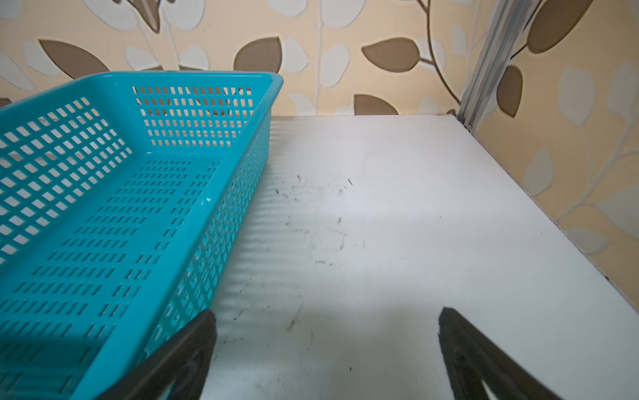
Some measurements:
With respect to the fingers, the turquoise basket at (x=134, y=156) is located on the left.
